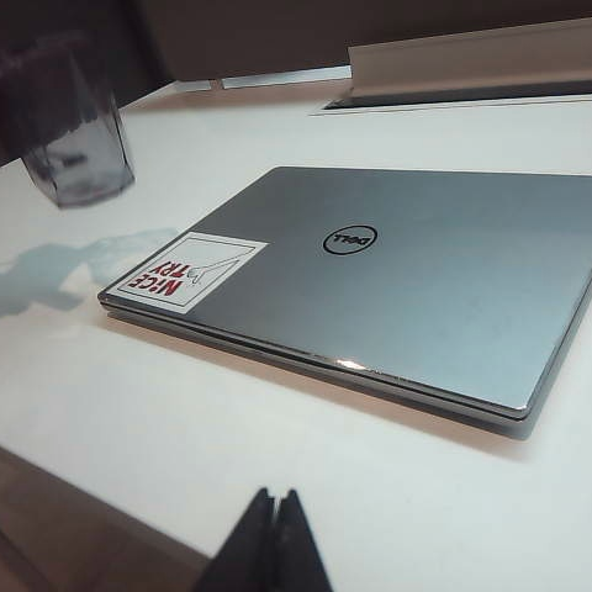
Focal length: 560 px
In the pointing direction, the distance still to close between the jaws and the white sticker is 31.6 centimetres.
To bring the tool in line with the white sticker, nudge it left.
